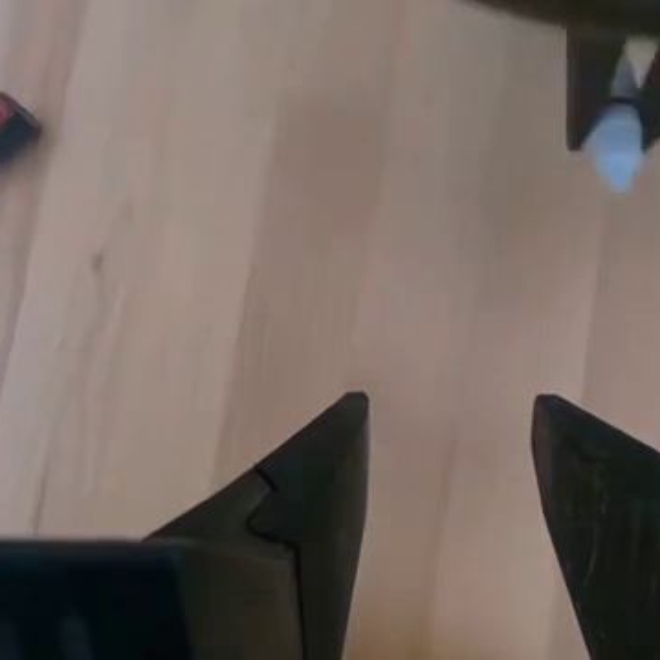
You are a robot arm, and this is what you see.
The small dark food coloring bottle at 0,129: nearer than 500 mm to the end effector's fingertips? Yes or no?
yes
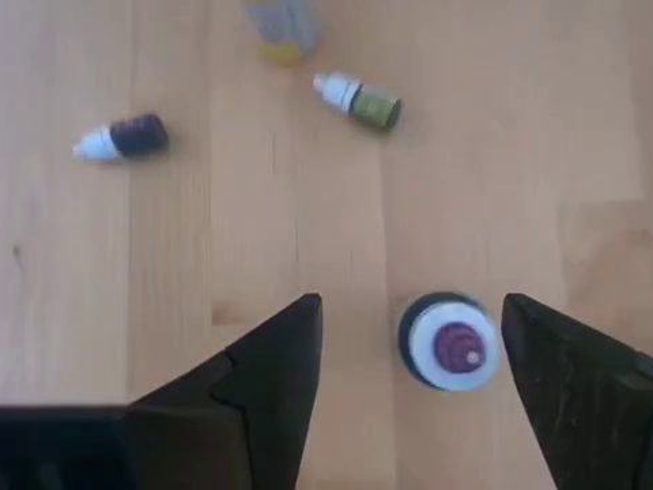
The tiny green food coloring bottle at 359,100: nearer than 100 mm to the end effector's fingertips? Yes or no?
no
